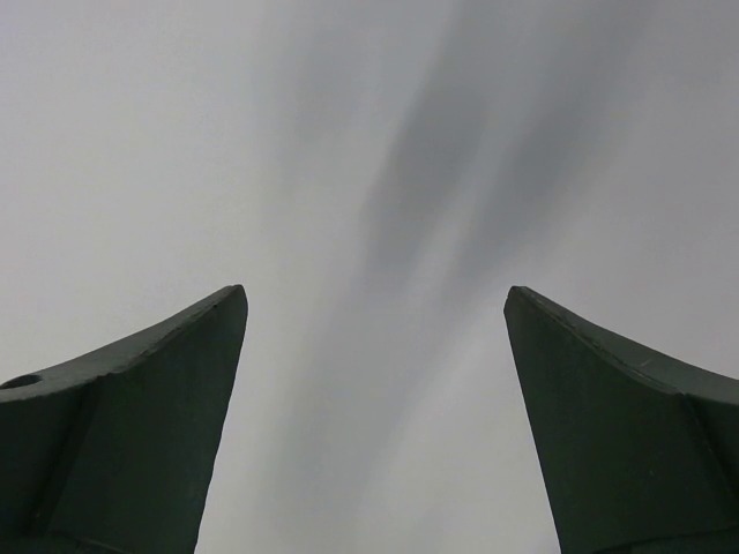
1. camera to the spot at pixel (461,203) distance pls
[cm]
About 21.6 centimeters.
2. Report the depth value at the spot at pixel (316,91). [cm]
21.7 centimeters or so.
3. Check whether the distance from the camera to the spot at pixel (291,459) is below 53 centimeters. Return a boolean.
true
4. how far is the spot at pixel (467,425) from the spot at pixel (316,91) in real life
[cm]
Best guess: 19.3 centimeters.
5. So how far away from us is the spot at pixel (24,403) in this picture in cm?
Its depth is about 5.5 centimeters.
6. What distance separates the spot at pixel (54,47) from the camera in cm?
Approximately 24.4 centimeters.
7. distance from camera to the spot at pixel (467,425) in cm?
Maybe 25.2 centimeters.
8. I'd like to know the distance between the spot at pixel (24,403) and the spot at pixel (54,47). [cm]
Just about 27.0 centimeters.
